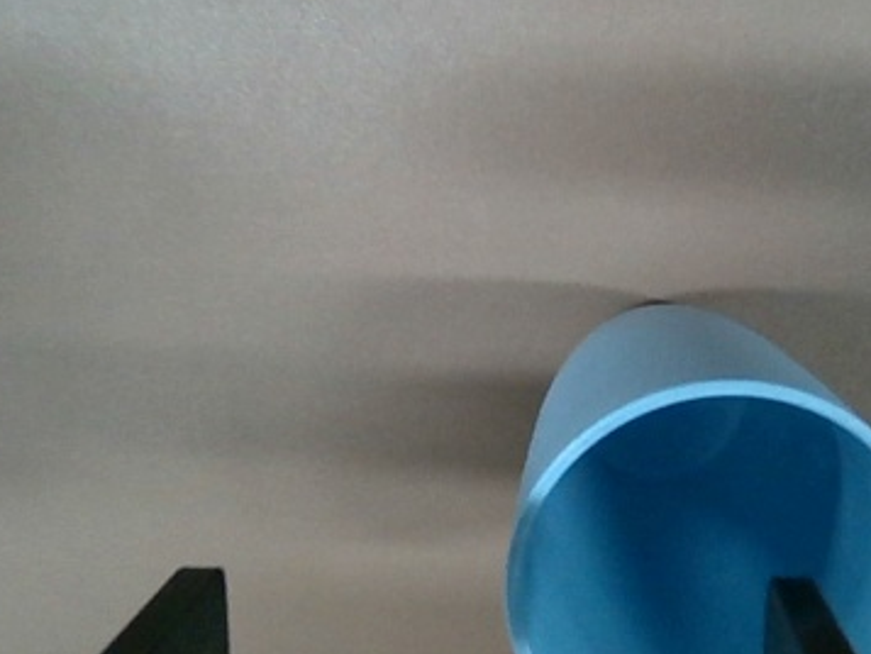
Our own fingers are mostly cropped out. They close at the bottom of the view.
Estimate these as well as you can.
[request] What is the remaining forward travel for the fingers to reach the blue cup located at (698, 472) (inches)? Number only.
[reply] 4.3
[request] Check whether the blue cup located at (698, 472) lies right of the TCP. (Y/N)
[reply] Y.
